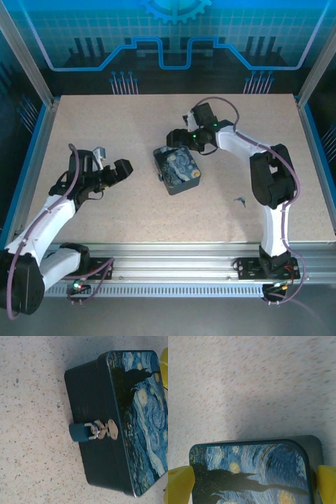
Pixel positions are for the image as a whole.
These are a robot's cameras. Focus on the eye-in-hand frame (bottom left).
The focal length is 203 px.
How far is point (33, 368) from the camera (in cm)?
24.6
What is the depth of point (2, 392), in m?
0.218
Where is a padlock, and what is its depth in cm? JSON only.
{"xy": [94, 431], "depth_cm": 24.3}
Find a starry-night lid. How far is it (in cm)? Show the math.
Location: (143, 415)
Edge pixels: (130, 351), (156, 480)
Span in pixels = sqrt((156 - 130)**2 + (480 - 351)**2) = 132 px
Actual span ~ 16.9 cm
Depth = focal length * actual span / span in pixels = 203 * 16.9 / 132 = 26.0 cm
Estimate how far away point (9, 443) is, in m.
0.216
